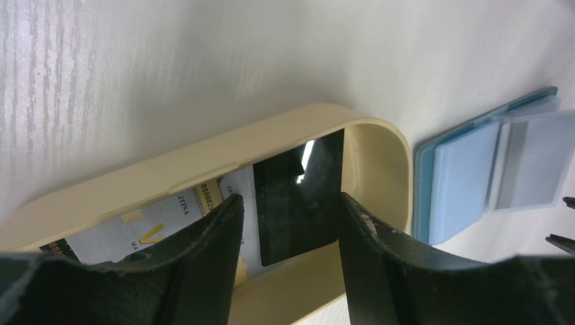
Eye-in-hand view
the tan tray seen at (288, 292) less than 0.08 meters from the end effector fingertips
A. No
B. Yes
B.
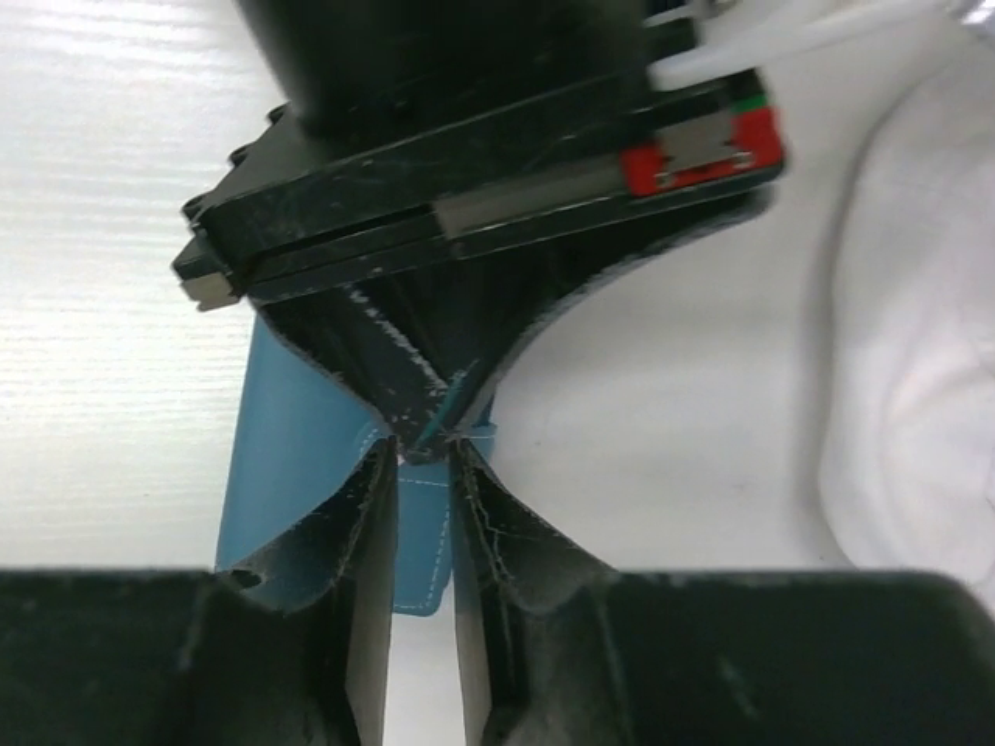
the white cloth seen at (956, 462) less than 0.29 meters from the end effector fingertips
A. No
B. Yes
B.
